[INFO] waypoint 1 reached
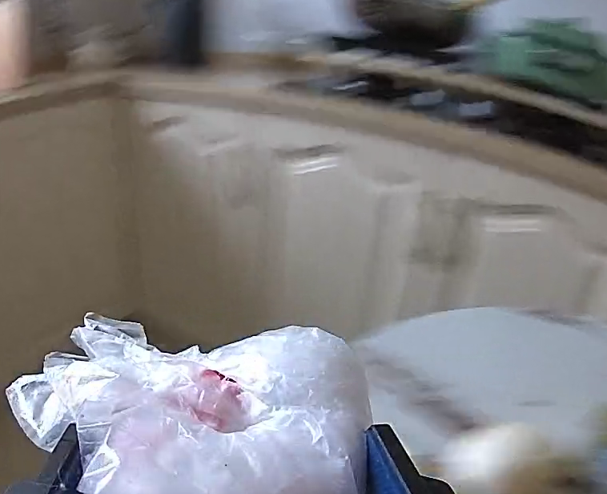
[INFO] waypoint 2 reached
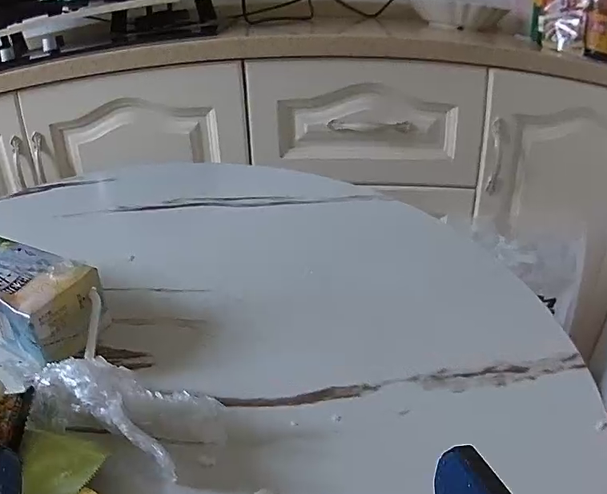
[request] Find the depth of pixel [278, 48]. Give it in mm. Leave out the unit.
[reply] 717
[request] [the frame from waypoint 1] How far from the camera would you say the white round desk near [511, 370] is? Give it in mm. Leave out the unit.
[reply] 349
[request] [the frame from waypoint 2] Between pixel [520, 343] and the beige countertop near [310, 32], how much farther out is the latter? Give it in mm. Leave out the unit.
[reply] 517
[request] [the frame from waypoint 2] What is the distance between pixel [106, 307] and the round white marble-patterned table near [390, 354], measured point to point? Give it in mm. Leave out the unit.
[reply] 157
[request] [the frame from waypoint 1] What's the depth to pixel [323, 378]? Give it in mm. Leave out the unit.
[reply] 118
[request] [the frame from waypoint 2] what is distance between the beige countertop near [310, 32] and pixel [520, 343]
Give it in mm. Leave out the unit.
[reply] 657
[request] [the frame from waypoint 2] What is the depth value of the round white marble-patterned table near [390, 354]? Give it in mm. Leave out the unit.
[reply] 232
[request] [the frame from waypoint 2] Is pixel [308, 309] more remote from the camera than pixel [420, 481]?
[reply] Yes.
